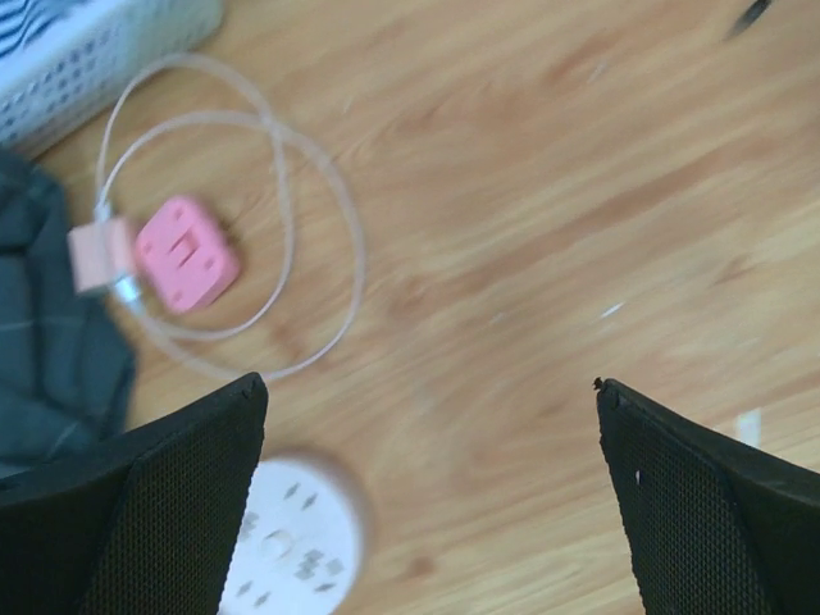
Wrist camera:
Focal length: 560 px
Input: Would a small move of the gripper to the camera's right take it farther from the pink cube charger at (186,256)?
Output: Yes.
Input: For the slowest grab of the pink cube charger, should the gripper parked at the right or left edge of the picture be used?
Output: Right.
